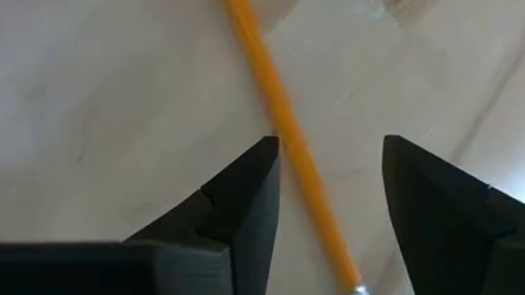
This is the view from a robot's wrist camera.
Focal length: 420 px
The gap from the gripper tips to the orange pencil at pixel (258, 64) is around two inches.
